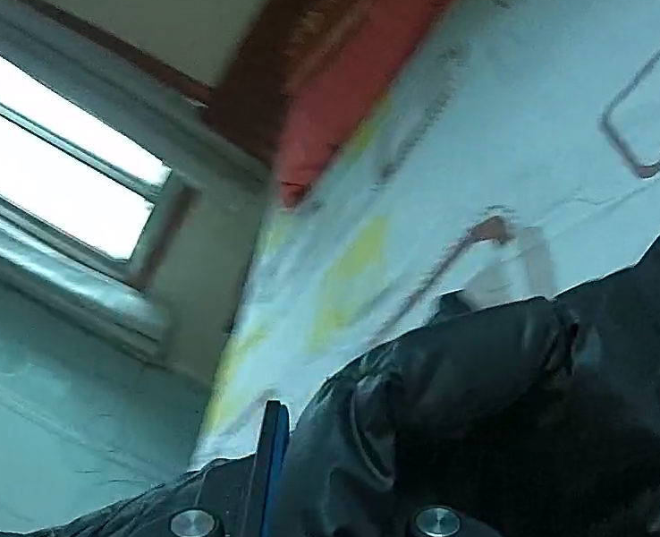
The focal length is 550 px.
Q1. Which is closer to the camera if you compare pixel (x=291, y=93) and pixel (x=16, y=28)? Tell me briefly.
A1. Pixel (x=291, y=93) is closer to the camera.

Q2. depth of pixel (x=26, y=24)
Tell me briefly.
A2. Maybe 1.60 metres.

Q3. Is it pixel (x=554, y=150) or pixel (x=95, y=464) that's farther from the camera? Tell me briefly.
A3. pixel (x=95, y=464)

